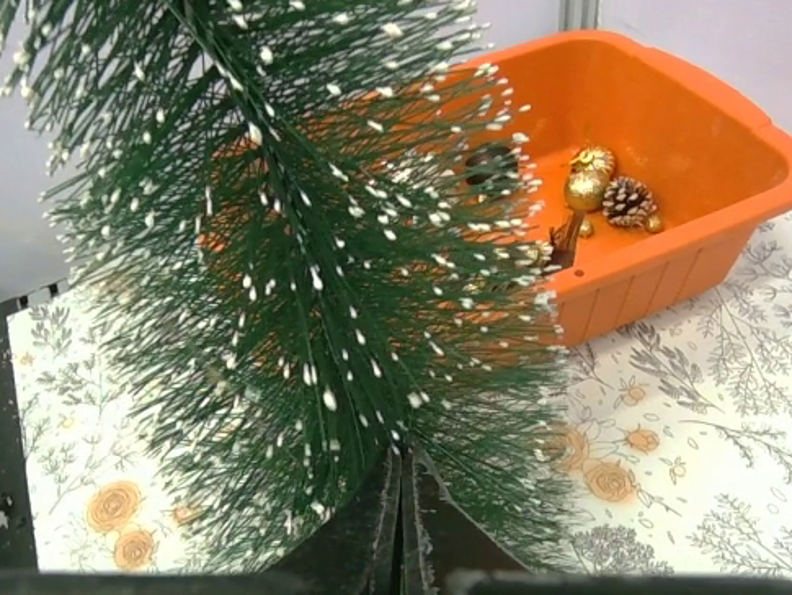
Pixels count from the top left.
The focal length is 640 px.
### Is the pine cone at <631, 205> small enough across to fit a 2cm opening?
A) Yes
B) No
B

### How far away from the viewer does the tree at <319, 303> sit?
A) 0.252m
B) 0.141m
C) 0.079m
B

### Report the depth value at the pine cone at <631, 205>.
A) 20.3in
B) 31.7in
A

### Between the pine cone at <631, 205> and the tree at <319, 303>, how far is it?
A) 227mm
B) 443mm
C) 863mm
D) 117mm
B

